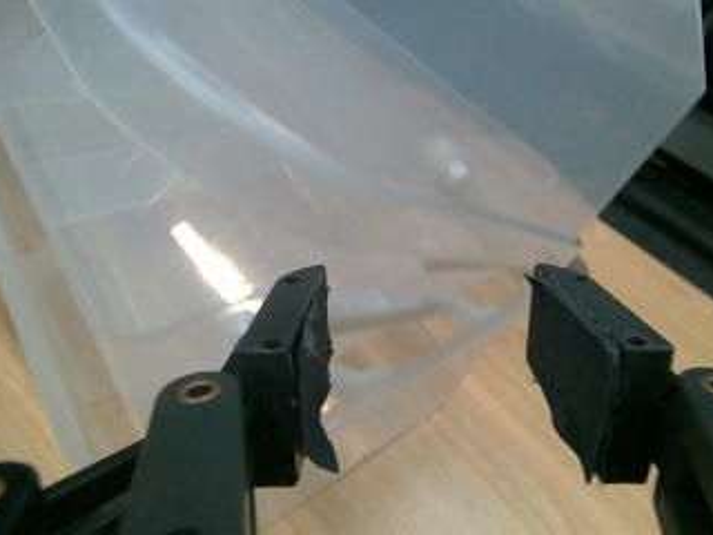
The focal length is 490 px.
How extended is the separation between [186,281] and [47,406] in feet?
0.302

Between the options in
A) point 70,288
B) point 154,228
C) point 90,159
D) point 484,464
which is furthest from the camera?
point 90,159

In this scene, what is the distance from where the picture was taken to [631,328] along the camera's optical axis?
7.2 centimetres

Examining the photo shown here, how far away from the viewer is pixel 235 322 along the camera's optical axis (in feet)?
0.908

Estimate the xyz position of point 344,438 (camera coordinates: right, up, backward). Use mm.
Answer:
(-6, -85, -241)

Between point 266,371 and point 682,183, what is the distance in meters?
2.123

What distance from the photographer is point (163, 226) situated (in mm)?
316

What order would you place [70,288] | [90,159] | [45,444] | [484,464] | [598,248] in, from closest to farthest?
[45,444] < [484,464] < [70,288] < [90,159] < [598,248]

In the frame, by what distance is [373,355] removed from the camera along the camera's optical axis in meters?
0.283

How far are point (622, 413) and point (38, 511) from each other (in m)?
0.076

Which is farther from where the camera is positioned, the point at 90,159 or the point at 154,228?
the point at 90,159

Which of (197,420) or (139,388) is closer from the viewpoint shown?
(197,420)

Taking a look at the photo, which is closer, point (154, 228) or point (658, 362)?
point (658, 362)

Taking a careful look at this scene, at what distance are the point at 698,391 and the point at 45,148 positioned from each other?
1.287 ft

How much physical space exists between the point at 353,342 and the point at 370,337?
1.1 cm

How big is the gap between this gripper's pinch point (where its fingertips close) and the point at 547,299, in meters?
0.030

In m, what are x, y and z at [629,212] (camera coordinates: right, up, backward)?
(0.932, 0.187, -1.590)

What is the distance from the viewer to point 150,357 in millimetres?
258

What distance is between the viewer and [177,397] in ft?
0.218

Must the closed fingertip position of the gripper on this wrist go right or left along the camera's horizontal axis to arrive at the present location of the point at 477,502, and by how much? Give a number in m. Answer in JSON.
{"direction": "right", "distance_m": 0.043}

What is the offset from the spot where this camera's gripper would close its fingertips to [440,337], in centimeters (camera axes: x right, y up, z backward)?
(3.6, -3.7, -18.7)

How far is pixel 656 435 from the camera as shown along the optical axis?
68 mm

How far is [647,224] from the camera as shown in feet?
5.125

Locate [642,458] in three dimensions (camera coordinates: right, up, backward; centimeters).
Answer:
(4.4, -2.9, -7.1)

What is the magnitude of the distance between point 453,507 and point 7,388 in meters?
0.215

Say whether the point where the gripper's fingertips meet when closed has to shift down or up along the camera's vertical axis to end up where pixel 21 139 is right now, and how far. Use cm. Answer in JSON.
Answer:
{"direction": "up", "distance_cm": 9.4}

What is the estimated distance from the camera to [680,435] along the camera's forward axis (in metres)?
0.061
